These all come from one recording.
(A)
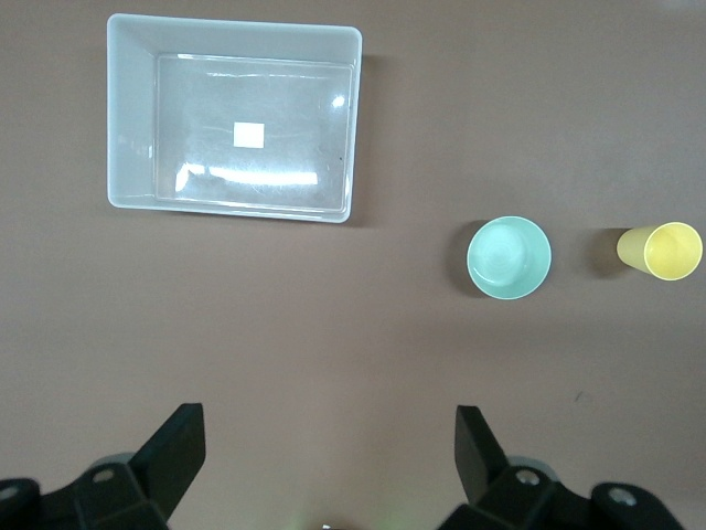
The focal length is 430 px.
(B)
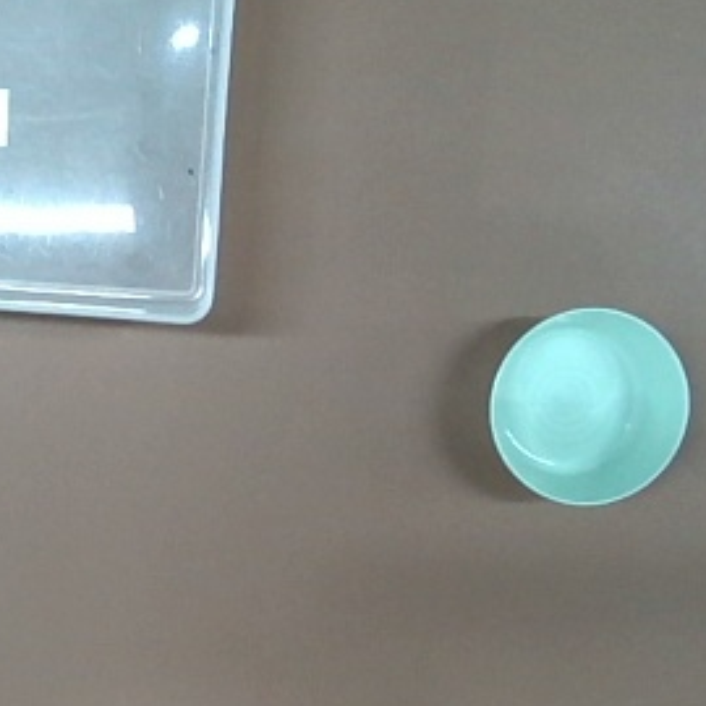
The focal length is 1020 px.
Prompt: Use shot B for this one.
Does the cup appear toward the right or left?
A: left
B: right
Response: B

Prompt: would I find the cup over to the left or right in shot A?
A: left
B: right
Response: B

